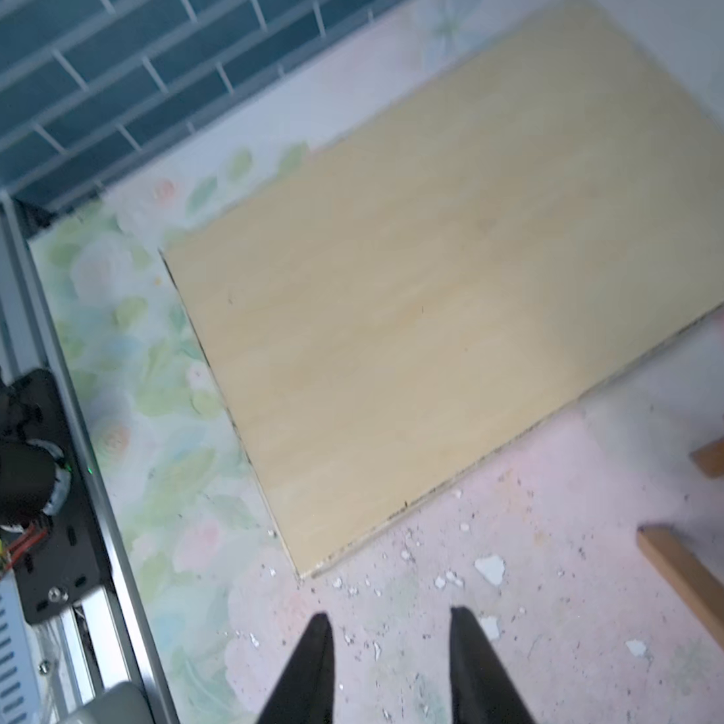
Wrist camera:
The pale wood board at [543, 214] — how wide is it in reality? Answer in a sentence.
Answer:
Side to side, the width of the pale wood board at [543, 214] is about 12.1 in.
how long the pale wood board at [543, 214] in real life
Answer in a sentence.
Answer:
The object referred to as the pale wood board at [543, 214] is roughly 18.2 in long.
